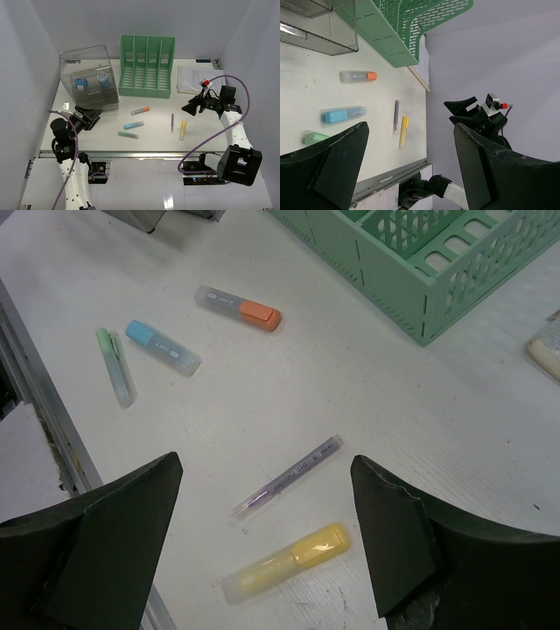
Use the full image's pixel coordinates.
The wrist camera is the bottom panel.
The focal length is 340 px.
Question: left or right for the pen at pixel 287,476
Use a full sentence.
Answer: The pen at pixel 287,476 is positioned to the gripper's right.

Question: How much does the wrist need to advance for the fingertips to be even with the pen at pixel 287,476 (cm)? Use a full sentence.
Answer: Along where the gripper points, the separation between its tips and the pen at pixel 287,476 is 8.1 cm.

